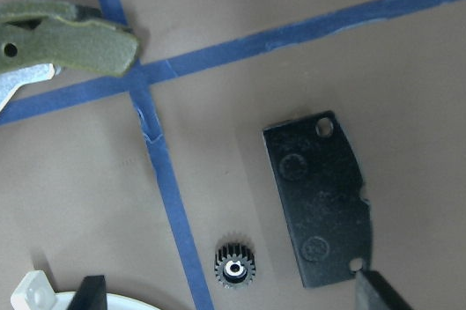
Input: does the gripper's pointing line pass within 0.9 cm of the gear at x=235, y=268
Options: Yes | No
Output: No
